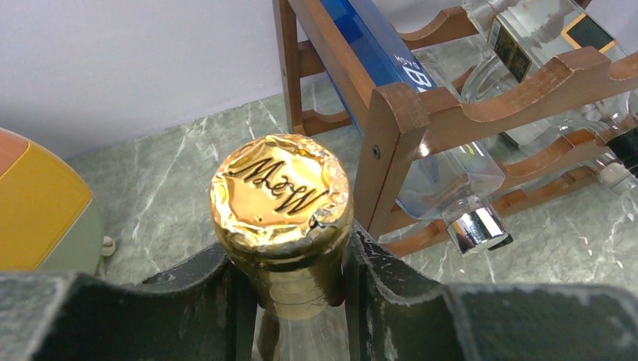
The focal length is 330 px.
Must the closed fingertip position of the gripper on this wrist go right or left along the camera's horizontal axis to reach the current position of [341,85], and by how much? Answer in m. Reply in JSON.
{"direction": "right", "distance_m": 0.021}

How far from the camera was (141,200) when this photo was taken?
0.424 metres

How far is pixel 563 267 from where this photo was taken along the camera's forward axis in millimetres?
376

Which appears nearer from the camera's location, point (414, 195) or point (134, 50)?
point (414, 195)

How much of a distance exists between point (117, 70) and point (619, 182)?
2.024 ft

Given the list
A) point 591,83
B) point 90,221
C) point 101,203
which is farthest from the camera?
point 101,203

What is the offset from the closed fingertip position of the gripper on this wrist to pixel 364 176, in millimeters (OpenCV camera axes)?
(35, -21, 56)

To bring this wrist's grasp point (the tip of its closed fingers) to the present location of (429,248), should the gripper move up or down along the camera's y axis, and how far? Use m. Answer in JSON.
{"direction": "down", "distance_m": 0.062}

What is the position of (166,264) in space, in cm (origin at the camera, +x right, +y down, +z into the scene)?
(-17.8, 9.6, 38.0)

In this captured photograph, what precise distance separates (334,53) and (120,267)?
0.351 metres

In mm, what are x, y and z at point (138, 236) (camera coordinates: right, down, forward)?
(-221, 67, 398)

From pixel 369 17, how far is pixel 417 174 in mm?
170

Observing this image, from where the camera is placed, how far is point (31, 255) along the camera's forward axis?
0.892 feet

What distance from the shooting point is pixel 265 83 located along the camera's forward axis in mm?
500

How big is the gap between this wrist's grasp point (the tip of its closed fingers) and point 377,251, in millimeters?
56

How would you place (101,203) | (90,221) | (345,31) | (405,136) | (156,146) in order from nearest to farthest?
(405,136), (345,31), (90,221), (101,203), (156,146)

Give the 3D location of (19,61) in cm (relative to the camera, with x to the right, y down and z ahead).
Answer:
(-32.5, -13.2, 34.9)

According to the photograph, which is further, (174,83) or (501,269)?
(174,83)

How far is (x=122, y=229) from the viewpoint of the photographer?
1.320ft

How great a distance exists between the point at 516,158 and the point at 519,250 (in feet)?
0.443

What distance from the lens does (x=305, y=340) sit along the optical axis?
338mm

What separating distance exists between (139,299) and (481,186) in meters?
0.222

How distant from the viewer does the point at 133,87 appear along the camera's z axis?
422 millimetres

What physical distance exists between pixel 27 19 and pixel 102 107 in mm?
121

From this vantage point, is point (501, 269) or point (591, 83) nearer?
point (591, 83)

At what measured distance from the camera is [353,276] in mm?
95

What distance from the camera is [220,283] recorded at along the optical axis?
0.076 meters
